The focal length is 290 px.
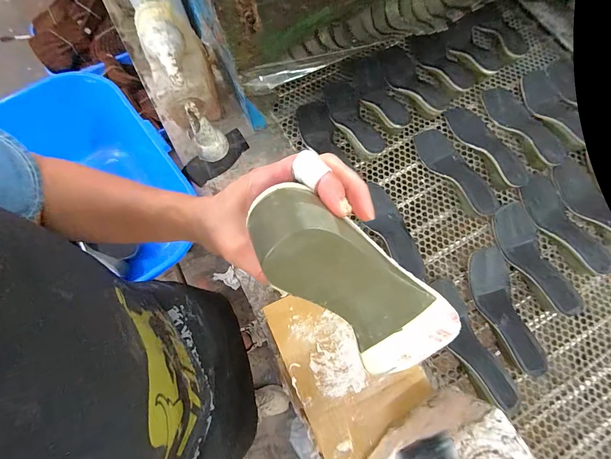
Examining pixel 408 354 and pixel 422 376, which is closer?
pixel 408 354

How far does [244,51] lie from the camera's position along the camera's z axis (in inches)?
18.86

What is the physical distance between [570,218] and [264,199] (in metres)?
0.735

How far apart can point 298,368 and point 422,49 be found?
80.3cm

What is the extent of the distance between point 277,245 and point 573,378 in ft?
2.247

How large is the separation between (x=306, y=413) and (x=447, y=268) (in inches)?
15.05

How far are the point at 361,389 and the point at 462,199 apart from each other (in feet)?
1.452

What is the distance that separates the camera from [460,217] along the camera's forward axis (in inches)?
24.58

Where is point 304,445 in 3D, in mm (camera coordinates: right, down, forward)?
(-4, 796, 1073)

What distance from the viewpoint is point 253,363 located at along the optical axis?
121.9cm

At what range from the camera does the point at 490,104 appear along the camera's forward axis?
71.2cm

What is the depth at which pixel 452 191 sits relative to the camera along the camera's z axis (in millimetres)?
641

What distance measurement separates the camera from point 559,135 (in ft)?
2.199

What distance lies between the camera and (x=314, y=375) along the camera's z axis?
45.7cm

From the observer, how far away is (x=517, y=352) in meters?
0.513

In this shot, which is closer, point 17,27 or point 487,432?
point 487,432

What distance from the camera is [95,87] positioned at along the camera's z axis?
65.0 cm

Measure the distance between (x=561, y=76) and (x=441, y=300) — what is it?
85.6 centimetres

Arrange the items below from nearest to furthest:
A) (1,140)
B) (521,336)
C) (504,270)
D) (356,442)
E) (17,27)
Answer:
1. (1,140)
2. (356,442)
3. (521,336)
4. (504,270)
5. (17,27)

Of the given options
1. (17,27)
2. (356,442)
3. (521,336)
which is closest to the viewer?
(356,442)

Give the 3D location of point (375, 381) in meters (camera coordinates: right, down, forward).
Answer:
(0.111, 0.241, 0.461)

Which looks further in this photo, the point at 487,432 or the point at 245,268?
the point at 487,432

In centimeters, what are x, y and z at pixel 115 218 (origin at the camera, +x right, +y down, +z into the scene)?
(-17.0, -0.9, 26.1)
